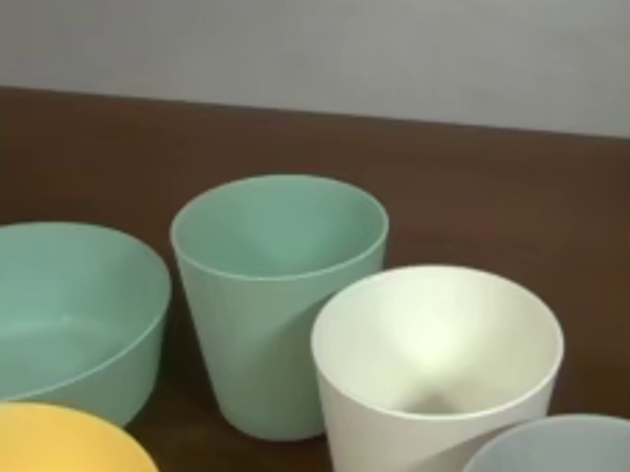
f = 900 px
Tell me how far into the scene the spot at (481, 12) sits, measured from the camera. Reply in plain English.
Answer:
The camera is separated from the spot at (481, 12) by 58.1 cm.
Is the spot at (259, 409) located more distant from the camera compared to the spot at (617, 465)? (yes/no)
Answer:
yes
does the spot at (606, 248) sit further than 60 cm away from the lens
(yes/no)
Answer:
no
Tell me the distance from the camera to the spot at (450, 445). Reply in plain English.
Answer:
The estimated depth of the spot at (450, 445) from the camera is 24.6 cm.
